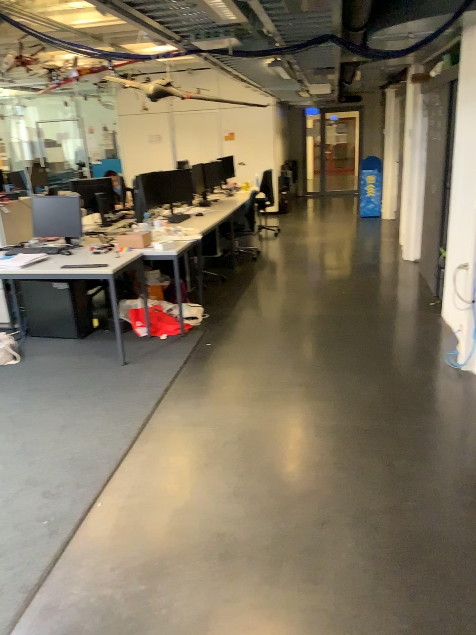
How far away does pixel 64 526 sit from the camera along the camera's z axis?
2275 millimetres

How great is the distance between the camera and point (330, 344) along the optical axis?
13.2 ft

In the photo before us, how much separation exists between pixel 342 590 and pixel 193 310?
3133 millimetres

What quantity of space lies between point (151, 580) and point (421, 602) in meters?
0.97

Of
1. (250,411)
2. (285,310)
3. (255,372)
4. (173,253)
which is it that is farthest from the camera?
(285,310)

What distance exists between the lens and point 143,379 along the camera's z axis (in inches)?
143

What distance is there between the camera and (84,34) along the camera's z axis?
12.9ft

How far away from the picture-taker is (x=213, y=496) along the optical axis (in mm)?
2420

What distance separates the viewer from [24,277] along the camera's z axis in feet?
12.9

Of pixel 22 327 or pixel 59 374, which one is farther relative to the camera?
pixel 22 327

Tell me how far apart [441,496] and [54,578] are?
1634 millimetres

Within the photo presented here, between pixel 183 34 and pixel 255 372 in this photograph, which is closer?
pixel 183 34

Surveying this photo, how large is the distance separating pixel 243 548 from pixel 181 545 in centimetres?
25

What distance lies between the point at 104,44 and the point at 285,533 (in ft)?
12.4

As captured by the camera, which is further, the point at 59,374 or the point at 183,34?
the point at 59,374

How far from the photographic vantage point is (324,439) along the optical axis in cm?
281

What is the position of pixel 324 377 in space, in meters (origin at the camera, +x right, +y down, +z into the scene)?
(0.58, 0.44, 3.51)

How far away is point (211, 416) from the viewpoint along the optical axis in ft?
10.2

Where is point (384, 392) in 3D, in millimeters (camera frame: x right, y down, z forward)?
(913, 504, 3270)

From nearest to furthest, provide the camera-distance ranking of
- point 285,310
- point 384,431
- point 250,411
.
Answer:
1. point 384,431
2. point 250,411
3. point 285,310

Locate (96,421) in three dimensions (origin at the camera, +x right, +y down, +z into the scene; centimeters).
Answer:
(-83, 65, 311)

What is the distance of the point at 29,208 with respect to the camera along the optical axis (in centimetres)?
450

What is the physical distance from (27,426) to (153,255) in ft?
5.49
